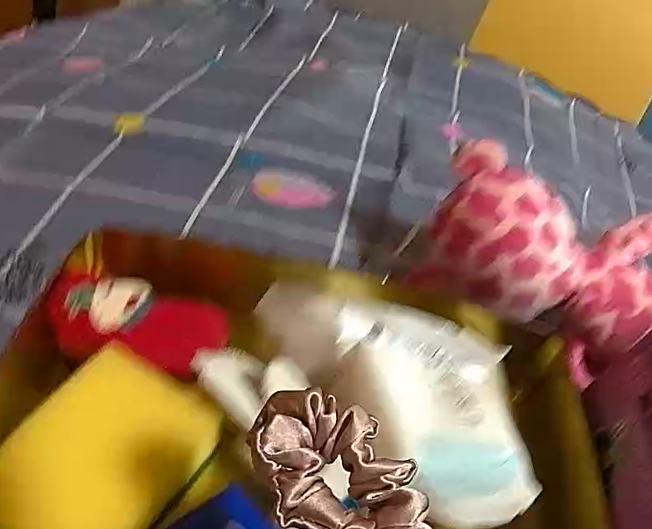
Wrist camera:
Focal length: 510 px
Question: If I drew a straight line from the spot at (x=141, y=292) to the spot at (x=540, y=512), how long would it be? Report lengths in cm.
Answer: They're about 23.7 centimeters apart.

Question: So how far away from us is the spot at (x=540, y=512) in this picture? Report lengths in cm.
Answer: 22.9 centimeters, roughly.

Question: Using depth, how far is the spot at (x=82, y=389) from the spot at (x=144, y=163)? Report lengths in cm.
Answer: ~23.9 centimeters

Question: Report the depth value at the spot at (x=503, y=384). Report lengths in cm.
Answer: Approximately 28.9 centimeters.

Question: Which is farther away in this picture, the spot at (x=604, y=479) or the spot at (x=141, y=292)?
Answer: The spot at (x=141, y=292), by depth.

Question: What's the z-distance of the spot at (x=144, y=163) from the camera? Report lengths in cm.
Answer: The depth is 39.1 centimeters.

